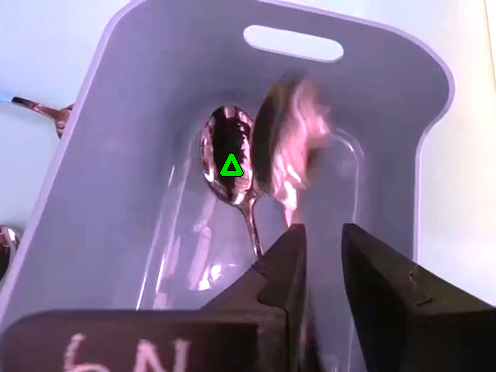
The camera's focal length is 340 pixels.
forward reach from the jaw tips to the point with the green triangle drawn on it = 3.0 in
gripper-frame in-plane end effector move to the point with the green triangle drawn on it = left by 1.8 in and up by 0.1 in
